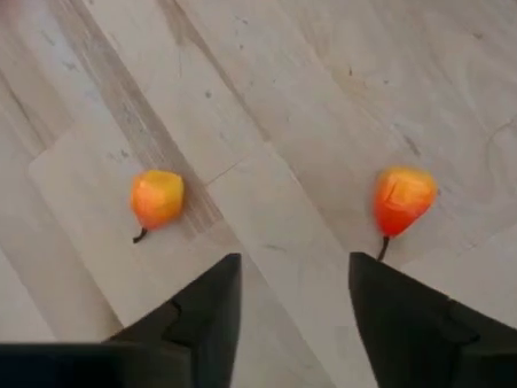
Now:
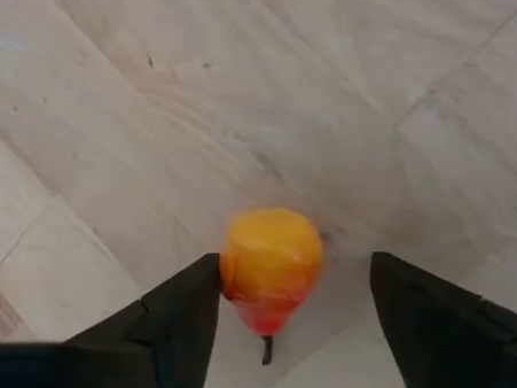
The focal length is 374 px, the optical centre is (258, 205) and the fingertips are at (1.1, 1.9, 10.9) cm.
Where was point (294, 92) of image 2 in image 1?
[435, 107]
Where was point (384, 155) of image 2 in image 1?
[480, 151]
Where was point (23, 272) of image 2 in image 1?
[232, 186]
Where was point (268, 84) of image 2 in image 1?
[421, 100]
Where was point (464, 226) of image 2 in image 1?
[516, 196]
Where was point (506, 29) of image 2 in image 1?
out of view
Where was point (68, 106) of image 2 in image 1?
[289, 88]
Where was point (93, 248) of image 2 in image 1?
[286, 177]
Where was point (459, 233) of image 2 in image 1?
[513, 200]
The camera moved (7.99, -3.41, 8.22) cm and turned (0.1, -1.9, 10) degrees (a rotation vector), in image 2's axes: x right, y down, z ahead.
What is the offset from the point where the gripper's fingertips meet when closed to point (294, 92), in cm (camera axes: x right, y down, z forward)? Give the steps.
Same point in image 1: (435, 107)
Lens distortion: small
With the camera's turn undone = (435, 107) rotated by (-0.1, 1.9, -10) degrees = (430, 75)
Parallax in x = 430 - 294 = 136 px
Pixels from centre = 430 - 258 = 172 px
Depth = (focal length × move right - pixels from centre × move ahead) / parallax = (374 × 7.99 - 172 × 8.22) / 136 = (2988.26 - 1413.84) / 136 = 1574.42 / 136 = 11.6 cm
Right of the camera = (x - centre x) × depth / focal length = (294 - 258) × 11.6 / 374 = 1.1 cm
Down from the camera = (y - centre y) × depth / focal length = (92 - 205) × 11.6 / 374 = -3.5 cm
Offset = (right, down, depth) - fingertips = (1.1, -3.5, 11.6) - (1.1, 1.9, 10.9) = (0.0, -5.4, 0.7) cm
Between the fingers? no
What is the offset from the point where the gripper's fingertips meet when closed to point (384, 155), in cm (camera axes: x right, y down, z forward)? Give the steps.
Same point in image 1: (480, 151)
Lens distortion: small
With the camera's turn undone = (480, 151) rotated by (-0.1, 1.9, -10) degrees = (484, 111)
Parallax in x = 484 - 384 = 100 px
Pixels from centre = 484 - 258 = 226 px
Depth = (focal length × move right - pixels from centre × move ahead) / parallax = (374 × 7.99 - 226 × 8.22) / 100 = (2988.26 - 1857.72) / 100 = 1130.54 / 100 = 11.3 cm
Right of the camera = (x - centre x) × depth / focal length = (384 - 258) × 11.3 / 374 = 3.8 cm
Down from the camera = (y - centre y) × depth / focal length = (155 - 205) × 11.3 / 374 = -1.5 cm
Offset = (right, down, depth) - fingertips = (3.8, -1.5, 11.3) - (1.1, 1.9, 10.9) = (2.7, -3.4, 0.4) cm
Between the fingers? no
